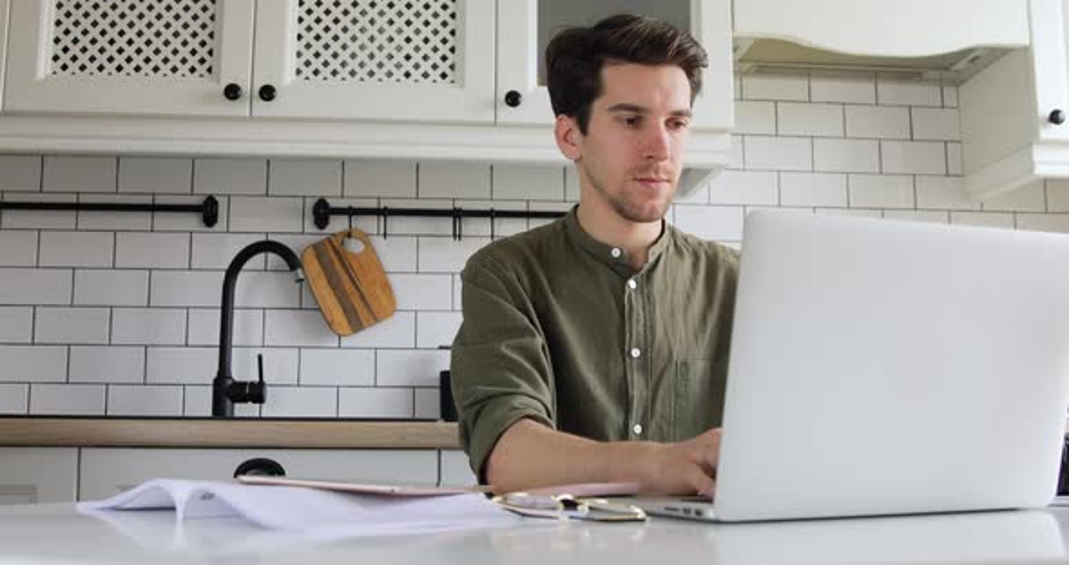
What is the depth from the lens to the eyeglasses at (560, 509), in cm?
77.0
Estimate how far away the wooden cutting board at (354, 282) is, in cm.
274.2
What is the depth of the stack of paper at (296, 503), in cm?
67.4
